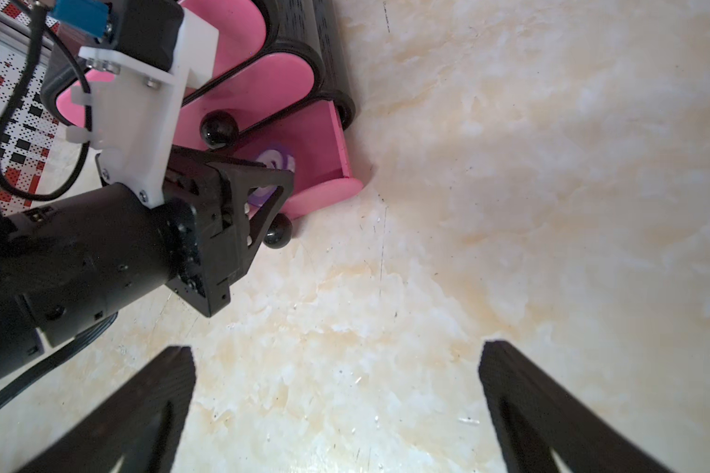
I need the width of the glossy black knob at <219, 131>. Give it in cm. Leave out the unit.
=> 2.9
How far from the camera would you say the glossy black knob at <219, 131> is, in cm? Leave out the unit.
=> 25.8
